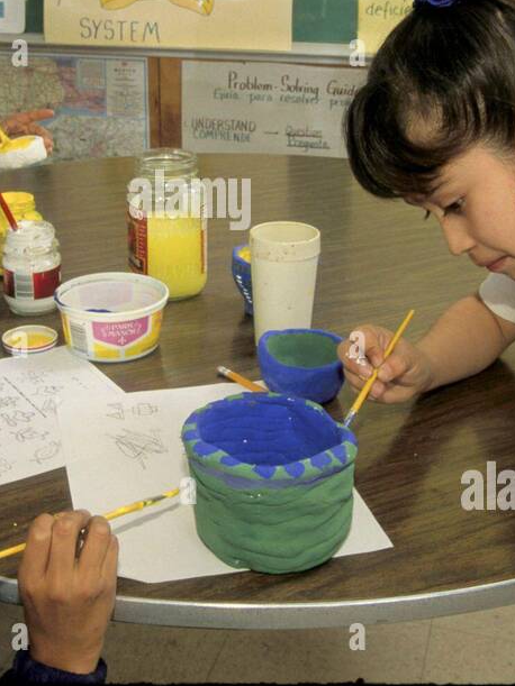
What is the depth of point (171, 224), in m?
1.395
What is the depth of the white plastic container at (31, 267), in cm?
134.9
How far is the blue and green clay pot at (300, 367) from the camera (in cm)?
113.5
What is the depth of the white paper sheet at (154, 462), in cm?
99.2
